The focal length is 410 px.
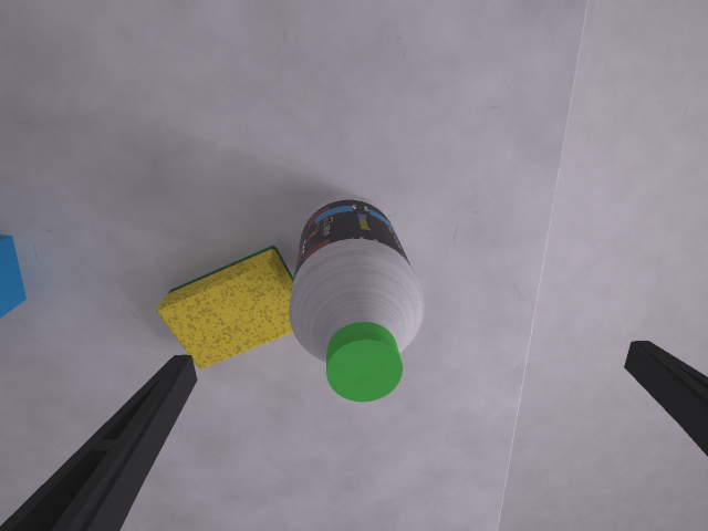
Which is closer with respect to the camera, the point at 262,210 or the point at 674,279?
the point at 262,210

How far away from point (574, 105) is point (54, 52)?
3.300 ft

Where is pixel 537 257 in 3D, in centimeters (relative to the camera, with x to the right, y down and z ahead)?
(13.9, -0.6, 31.5)

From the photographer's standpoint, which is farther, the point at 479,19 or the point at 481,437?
the point at 481,437

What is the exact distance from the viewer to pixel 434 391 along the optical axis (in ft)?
1.185

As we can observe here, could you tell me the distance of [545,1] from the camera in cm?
24.7

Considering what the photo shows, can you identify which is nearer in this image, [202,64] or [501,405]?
[202,64]

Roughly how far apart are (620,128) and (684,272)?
0.475 m

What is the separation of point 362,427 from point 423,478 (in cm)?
9.2

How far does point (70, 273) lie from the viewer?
0.298 meters

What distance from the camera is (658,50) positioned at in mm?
908

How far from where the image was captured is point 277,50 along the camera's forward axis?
0.816ft

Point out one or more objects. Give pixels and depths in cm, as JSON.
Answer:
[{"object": "sponge", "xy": [231, 308], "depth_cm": 28.4}, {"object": "bottle", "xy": [354, 297], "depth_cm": 17.8}]

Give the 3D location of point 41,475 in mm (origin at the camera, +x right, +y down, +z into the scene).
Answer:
(-282, 189, 373)

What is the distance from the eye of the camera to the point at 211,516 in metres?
0.408

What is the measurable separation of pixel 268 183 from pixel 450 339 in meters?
0.190

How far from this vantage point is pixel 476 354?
0.348m

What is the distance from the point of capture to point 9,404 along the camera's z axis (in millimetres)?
340
